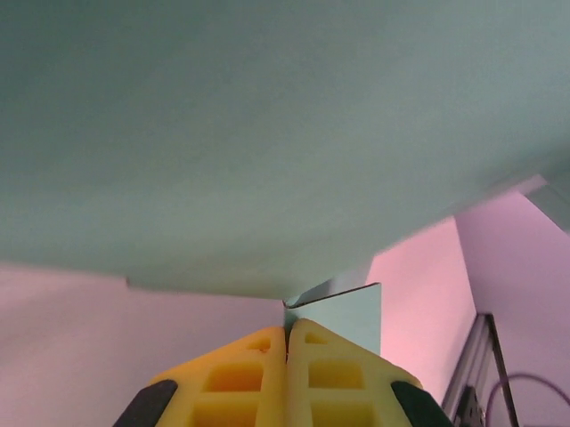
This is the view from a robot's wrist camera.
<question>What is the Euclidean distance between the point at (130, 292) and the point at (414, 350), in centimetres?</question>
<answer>32.7 cm</answer>
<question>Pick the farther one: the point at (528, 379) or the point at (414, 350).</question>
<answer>the point at (528, 379)</answer>
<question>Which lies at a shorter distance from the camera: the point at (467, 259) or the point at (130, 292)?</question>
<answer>the point at (130, 292)</answer>
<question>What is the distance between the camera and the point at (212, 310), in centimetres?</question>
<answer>17.6 cm</answer>
